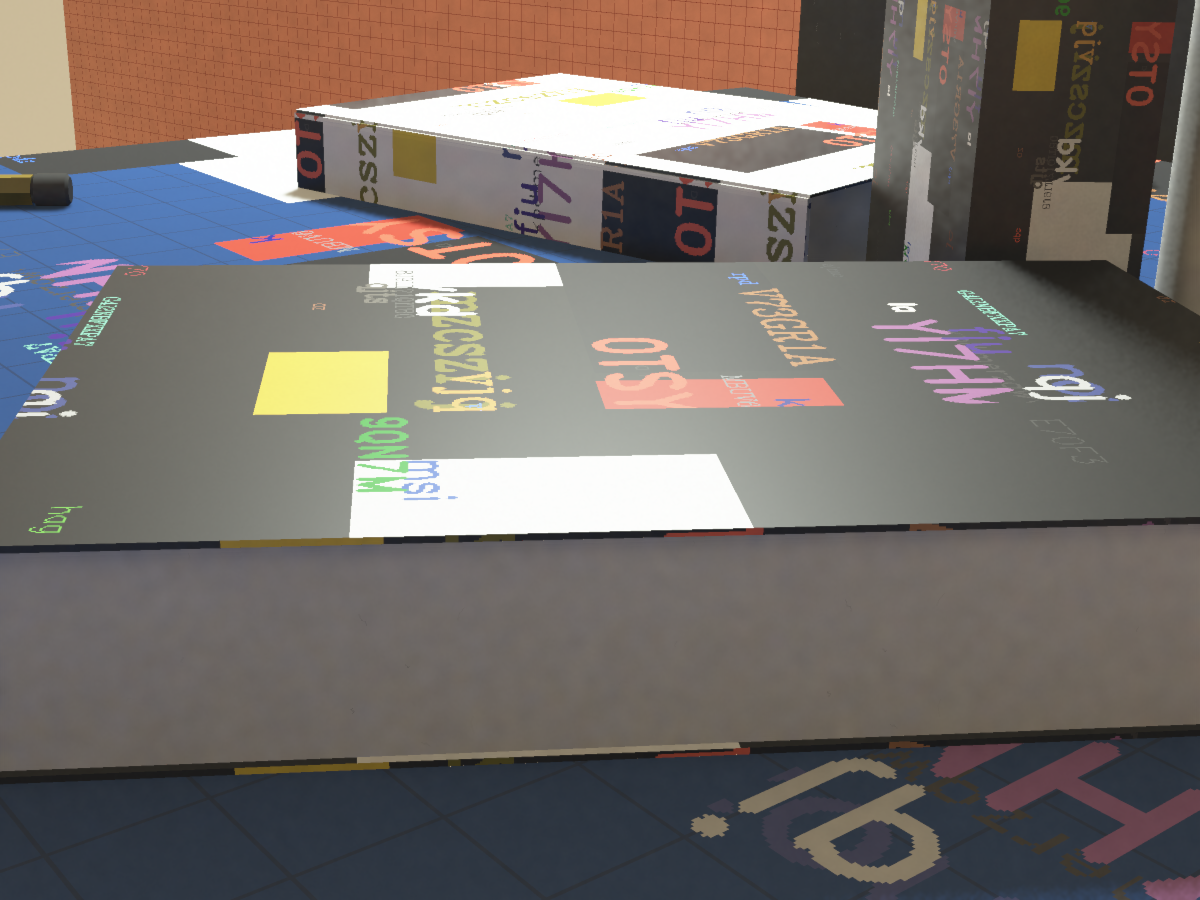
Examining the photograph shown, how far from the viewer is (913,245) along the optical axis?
1.340 ft

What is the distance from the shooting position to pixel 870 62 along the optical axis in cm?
82.6

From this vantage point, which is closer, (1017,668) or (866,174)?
(1017,668)

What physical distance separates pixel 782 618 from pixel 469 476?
0.05m

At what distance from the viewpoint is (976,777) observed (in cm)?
21.4

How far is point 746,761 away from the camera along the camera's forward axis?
216 millimetres

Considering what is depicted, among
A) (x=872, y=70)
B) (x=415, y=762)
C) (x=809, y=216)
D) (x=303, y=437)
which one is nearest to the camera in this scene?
(x=415, y=762)

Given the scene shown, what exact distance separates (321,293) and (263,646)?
11.6 cm

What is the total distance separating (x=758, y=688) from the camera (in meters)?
0.22

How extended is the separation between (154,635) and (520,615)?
0.150 ft

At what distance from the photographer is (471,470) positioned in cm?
22.3

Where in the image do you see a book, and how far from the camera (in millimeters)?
[608,167], 478 millimeters

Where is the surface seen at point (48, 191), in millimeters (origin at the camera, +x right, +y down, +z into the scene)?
(-177, -83, 523)

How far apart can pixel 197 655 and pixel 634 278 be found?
14.5 cm

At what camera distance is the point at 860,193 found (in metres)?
0.46

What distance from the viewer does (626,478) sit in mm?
222

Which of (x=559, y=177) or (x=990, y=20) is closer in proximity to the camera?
(x=990, y=20)

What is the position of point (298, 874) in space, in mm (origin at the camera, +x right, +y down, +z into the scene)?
(-35, 49, 190)
